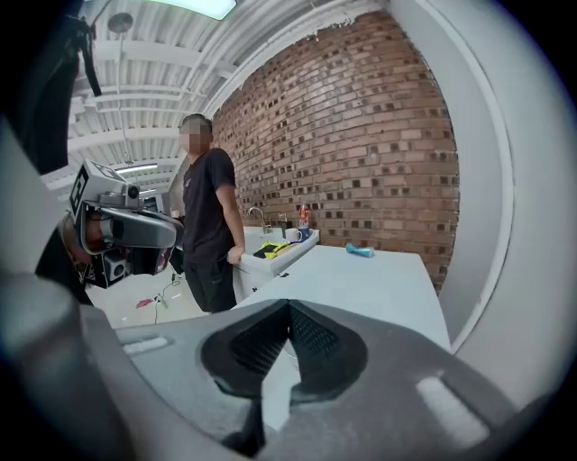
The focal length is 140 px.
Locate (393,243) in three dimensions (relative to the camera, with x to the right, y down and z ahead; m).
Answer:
(0.599, 0.078, 0.680)

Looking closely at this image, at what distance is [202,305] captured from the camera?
745 millimetres

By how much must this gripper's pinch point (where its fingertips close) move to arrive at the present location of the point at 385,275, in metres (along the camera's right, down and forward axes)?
(0.382, 0.128, 0.353)

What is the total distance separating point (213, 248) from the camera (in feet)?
2.162

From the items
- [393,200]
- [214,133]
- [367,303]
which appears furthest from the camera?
[214,133]

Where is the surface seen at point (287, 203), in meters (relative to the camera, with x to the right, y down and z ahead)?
(-0.024, -0.217, 1.079)

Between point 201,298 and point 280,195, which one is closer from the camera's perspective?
point 201,298

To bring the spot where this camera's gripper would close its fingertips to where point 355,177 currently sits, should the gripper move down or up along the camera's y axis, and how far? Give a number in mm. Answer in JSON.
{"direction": "up", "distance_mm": 358}

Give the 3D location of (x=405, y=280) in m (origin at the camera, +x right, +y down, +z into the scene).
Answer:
(0.431, 0.189, 0.405)

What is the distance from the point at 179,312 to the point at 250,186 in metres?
1.722

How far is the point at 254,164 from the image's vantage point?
118.8 centimetres

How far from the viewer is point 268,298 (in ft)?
1.443

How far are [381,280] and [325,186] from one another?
0.634 meters

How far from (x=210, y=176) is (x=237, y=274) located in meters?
0.662

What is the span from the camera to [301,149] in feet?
2.869

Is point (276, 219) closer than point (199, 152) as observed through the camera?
No

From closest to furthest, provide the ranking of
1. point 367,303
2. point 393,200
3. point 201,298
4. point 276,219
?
point 367,303
point 393,200
point 201,298
point 276,219

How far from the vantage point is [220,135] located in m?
1.427

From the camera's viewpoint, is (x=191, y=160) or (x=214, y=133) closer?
(x=191, y=160)

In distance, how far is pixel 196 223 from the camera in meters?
0.636

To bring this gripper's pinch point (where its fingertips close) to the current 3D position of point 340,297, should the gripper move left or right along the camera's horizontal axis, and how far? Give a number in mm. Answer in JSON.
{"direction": "right", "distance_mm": 169}

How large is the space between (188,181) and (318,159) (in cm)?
80.3

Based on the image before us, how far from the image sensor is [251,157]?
1188mm

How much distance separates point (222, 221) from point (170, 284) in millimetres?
2234

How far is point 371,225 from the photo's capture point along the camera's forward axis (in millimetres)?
737

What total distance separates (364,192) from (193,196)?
94.6 centimetres

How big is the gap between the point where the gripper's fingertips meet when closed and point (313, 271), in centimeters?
50.4
